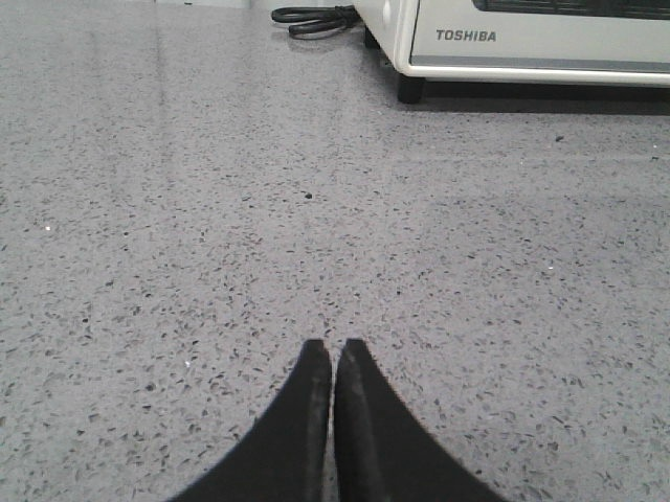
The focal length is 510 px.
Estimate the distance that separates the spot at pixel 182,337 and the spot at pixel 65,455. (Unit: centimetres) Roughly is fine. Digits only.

5

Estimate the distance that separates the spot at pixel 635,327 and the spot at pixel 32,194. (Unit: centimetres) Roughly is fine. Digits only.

27

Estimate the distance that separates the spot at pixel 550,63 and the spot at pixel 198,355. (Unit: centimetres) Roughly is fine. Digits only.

29

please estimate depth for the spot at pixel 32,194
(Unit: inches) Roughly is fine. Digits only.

10

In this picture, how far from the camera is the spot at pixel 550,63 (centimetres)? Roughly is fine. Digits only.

34

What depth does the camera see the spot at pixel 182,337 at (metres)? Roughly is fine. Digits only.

0.18

